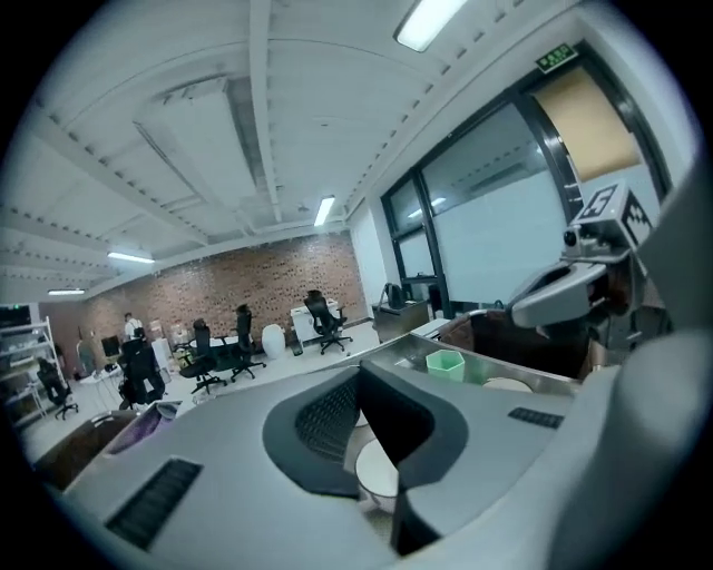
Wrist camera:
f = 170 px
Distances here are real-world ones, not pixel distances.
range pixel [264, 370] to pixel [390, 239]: 341.0 centimeters.
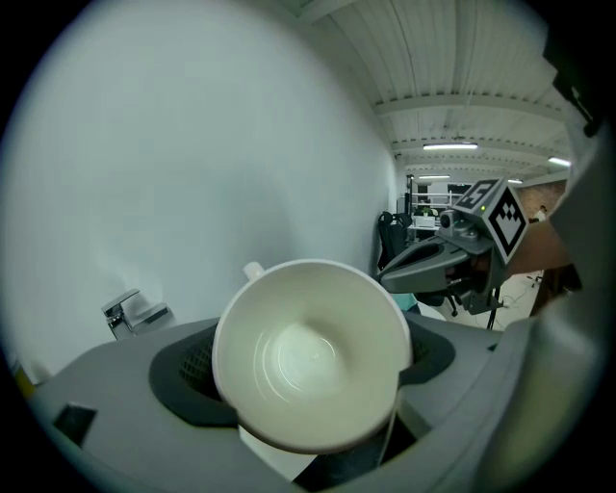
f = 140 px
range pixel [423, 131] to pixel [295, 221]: 375.4 centimeters.
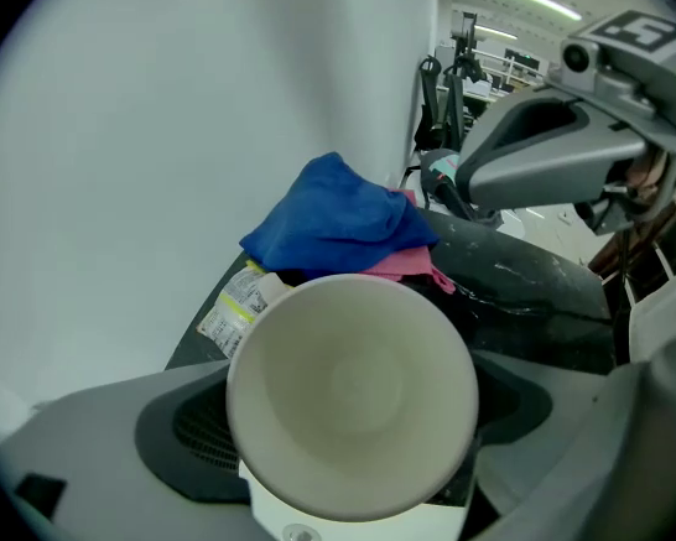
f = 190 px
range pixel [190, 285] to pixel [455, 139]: 127.2 centimeters.
